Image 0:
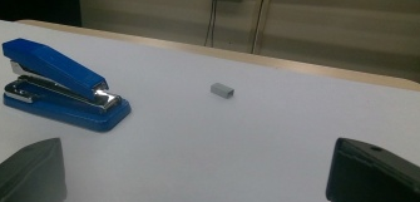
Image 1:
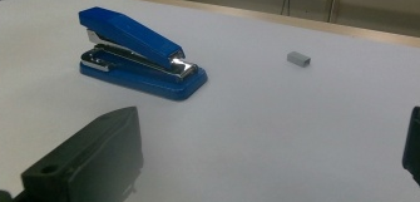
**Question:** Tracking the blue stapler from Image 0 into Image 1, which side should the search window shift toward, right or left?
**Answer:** right

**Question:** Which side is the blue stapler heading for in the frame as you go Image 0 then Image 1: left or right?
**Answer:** right

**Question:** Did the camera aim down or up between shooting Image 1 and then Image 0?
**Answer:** up

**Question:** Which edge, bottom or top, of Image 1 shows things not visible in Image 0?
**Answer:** bottom

